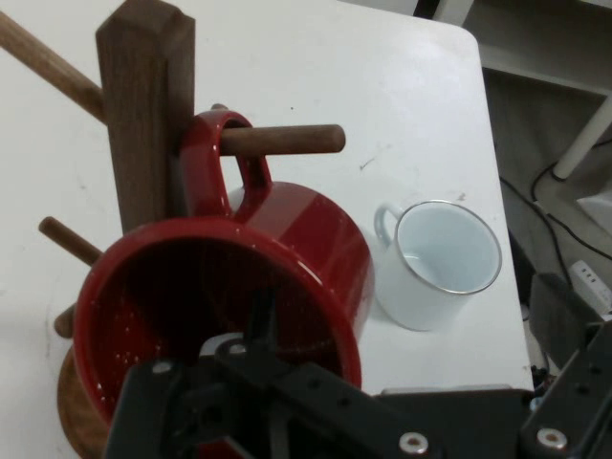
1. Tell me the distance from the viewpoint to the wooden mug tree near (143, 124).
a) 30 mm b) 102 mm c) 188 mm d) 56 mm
c)
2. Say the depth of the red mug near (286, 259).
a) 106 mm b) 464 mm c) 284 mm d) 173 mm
d)
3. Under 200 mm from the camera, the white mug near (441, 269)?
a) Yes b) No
b)
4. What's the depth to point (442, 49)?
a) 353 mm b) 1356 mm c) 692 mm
c)
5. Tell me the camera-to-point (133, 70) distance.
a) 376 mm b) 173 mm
b)
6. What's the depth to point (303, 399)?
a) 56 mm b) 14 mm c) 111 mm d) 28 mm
c)
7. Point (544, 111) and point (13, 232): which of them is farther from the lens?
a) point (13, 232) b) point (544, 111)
b)
